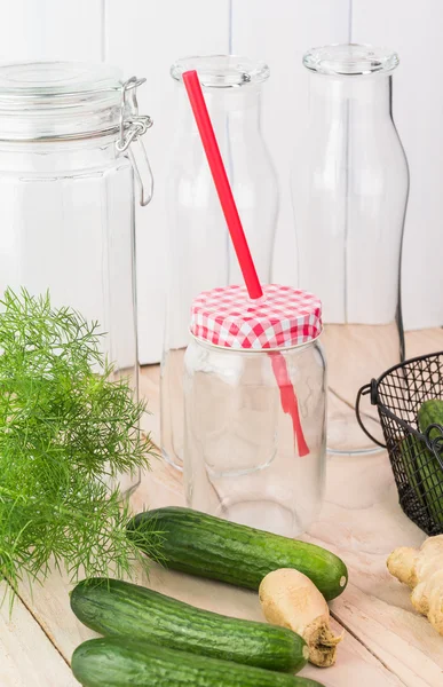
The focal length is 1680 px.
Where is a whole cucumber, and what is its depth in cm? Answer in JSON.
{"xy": [183, 626], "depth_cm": 81.9}
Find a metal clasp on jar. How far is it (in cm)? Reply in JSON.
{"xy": [134, 137], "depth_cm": 94.6}
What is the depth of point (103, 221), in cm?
94.8
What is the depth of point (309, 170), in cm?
104.6
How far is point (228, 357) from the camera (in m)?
0.922
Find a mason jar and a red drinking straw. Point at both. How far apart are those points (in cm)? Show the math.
Mason jar: pixel (255, 409), depth ≈ 96.0 cm
Red drinking straw: pixel (238, 242), depth ≈ 93.0 cm
Offset in the image plane ≈ 9.4 cm
Depth offset = 96.0 - 93.0 = 3.0 cm
Total distance = sqrt(offset in the image plane^2 + depth offset^2) = sqrt(9.4^2 + 3.0^2) = 9.9 cm
